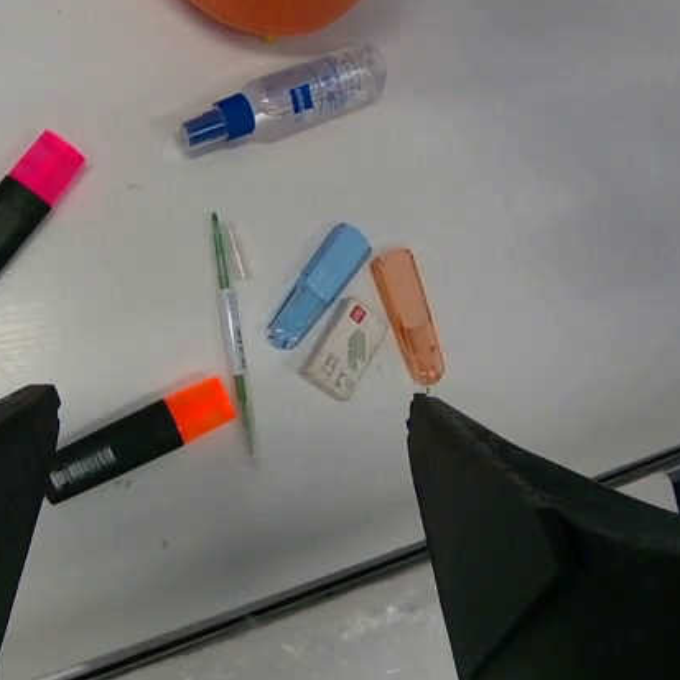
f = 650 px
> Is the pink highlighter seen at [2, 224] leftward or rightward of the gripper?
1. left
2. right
1. left
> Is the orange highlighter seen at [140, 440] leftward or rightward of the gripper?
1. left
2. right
1. left
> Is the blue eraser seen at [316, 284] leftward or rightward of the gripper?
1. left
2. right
2. right
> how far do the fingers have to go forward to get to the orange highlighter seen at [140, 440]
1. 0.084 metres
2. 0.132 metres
1. 0.084 metres
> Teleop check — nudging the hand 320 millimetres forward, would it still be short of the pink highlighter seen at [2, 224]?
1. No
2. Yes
1. No
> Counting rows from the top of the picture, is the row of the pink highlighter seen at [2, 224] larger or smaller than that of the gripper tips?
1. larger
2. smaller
2. smaller
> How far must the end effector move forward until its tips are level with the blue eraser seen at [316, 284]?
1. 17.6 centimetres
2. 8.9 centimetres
1. 17.6 centimetres
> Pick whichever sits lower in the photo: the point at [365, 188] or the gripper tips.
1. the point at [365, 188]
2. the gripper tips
2. the gripper tips
